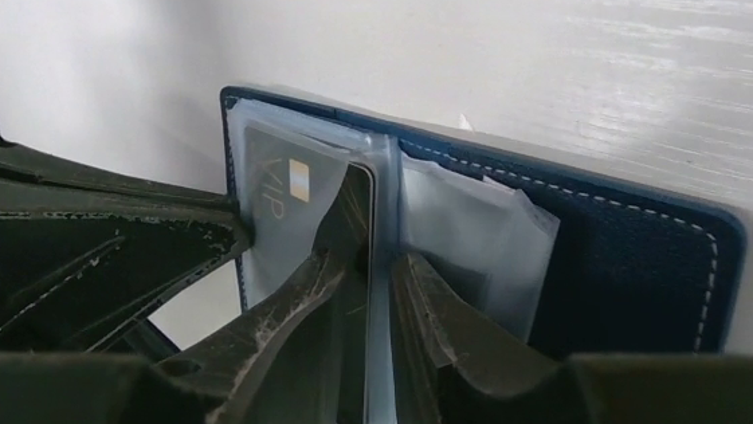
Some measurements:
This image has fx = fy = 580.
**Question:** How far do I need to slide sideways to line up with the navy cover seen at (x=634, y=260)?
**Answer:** right: 2.0 in

